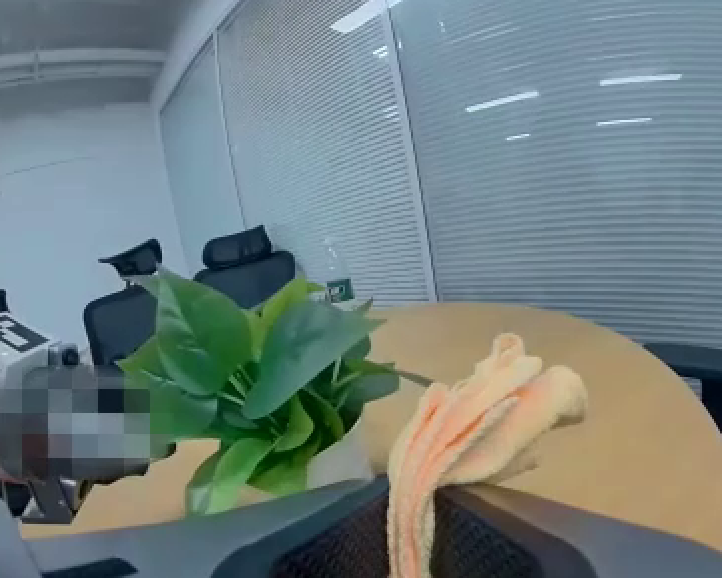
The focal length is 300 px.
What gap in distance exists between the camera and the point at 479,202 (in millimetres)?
841

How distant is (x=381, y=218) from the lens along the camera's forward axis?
3.537ft

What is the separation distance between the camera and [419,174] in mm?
945

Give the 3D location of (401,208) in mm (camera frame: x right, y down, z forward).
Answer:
(135, -277, 1013)

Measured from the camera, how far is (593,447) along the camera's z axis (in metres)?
0.208

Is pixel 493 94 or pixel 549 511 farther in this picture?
pixel 493 94

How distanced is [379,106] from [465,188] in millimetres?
421

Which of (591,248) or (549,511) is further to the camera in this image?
(591,248)

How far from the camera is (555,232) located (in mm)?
717

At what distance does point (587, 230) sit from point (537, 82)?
1.387ft

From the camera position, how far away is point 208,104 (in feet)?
5.479

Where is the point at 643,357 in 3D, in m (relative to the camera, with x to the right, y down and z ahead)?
(0.401, 0.090, 0.312)

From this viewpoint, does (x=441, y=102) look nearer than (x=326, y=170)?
Yes

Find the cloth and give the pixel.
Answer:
(453, 435)

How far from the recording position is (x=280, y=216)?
1448mm

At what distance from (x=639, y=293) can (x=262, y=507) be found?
912mm

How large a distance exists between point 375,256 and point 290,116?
73.9cm

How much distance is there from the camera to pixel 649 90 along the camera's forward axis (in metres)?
0.471
